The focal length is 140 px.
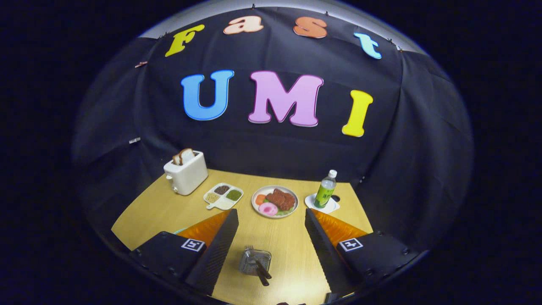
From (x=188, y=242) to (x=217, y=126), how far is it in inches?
28.79

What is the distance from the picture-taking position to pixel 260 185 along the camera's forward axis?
718mm

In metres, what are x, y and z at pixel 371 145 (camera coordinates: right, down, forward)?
(0.615, -0.095, 0.724)

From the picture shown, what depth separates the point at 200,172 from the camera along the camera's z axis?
0.659 meters

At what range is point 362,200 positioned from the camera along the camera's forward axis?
86.6 centimetres

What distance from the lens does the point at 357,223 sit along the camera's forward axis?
0.433m

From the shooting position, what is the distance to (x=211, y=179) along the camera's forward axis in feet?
2.386

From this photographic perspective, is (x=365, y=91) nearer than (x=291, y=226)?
No

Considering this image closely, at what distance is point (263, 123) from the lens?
0.685 m

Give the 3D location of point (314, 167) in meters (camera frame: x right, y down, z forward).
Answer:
(0.243, 0.068, 0.813)

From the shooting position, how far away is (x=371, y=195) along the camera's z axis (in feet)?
2.584

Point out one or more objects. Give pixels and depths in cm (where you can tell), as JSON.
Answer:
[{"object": "green bottle", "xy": [324, 191], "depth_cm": 48.4}, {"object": "white toaster", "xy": [186, 172], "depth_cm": 54.5}, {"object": "wire cutlery holder", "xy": [255, 262]}]

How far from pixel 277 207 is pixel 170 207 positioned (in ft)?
1.626

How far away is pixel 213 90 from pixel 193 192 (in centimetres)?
60.7

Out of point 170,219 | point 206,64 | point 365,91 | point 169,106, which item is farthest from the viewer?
point 169,106

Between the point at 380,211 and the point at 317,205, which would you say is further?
the point at 380,211

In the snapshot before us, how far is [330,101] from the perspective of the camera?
60.9 centimetres

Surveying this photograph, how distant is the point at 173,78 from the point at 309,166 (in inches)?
41.77
